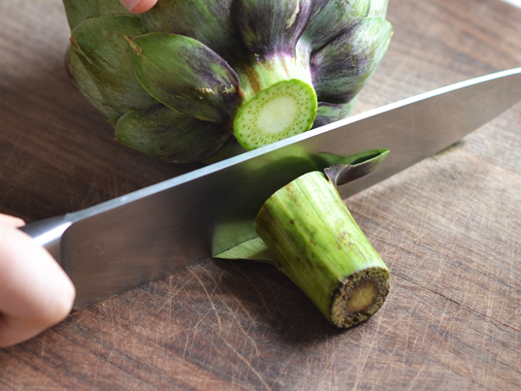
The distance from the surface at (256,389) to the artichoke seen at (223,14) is 12.1 centimetres.
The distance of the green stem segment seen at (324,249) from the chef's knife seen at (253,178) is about 3.5 centimetres.
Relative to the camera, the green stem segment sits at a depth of 38.5 centimetres.
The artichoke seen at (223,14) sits 38.1 centimetres from the camera.
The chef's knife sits 39.6 centimetres from the camera.
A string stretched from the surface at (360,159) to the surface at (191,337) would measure 8.6 centimetres.
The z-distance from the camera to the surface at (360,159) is 42.3 centimetres.
